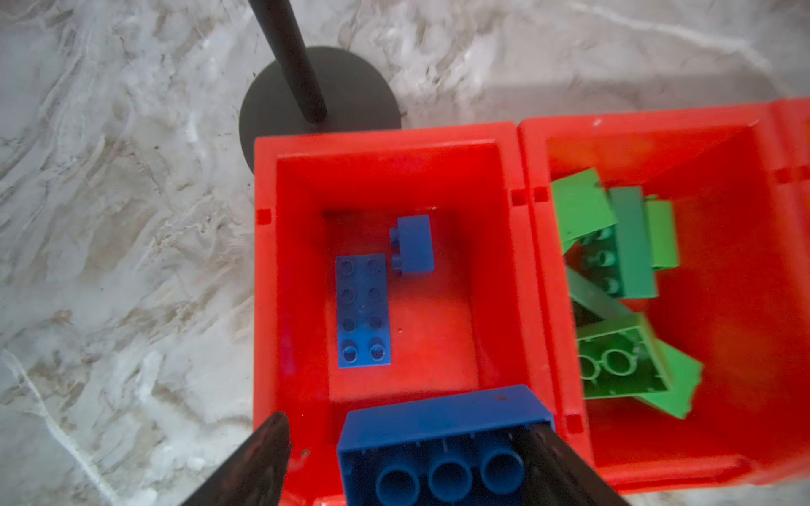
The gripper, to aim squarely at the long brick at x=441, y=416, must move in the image up.
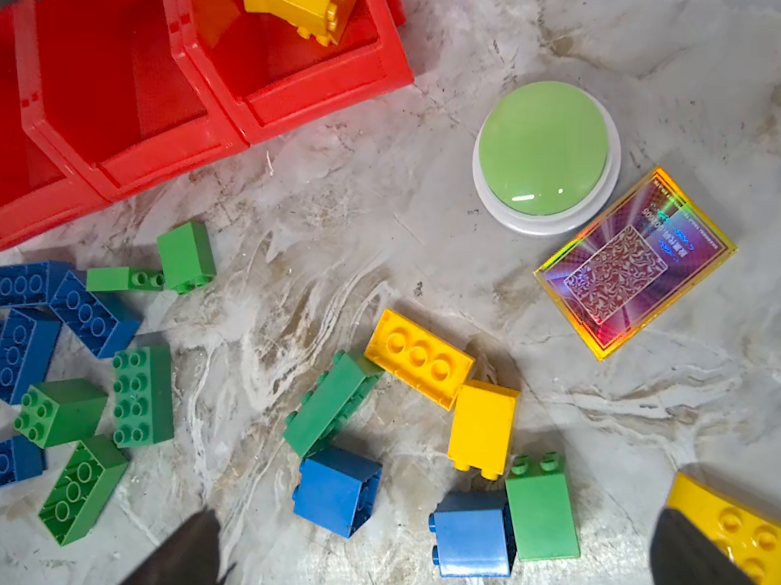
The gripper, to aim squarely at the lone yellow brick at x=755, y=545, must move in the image down.
